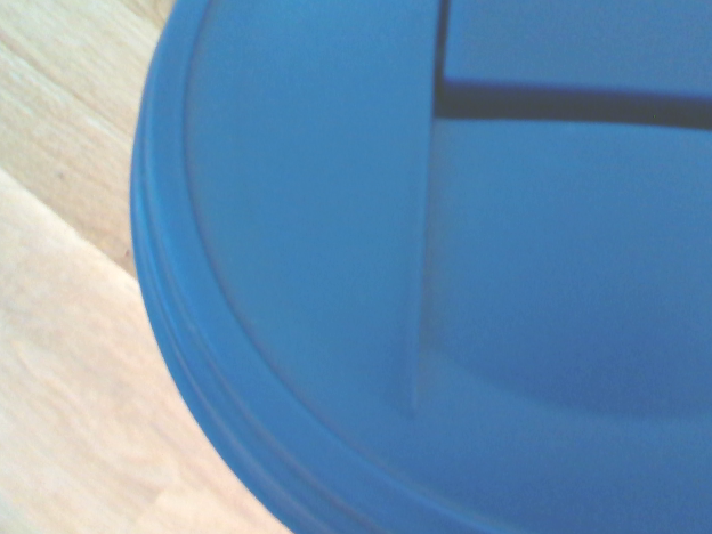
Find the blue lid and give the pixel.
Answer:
[446, 278]

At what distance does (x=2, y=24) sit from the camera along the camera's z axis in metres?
0.337

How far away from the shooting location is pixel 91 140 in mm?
320

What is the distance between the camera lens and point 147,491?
0.924ft

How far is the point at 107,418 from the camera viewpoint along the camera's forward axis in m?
0.289

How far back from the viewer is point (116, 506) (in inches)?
11.03

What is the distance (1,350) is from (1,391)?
1.7 cm

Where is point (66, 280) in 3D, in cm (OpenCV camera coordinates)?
(-12.6, 0.6, 30.4)

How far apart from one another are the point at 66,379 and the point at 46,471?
0.037 metres

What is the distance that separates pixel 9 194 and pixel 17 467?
4.70 inches

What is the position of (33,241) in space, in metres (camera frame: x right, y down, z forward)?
(-0.142, -0.011, 0.309)

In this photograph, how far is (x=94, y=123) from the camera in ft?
1.059

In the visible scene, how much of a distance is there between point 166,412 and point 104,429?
0.084 feet

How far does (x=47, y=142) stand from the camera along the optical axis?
0.321 meters

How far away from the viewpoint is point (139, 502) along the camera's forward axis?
280mm
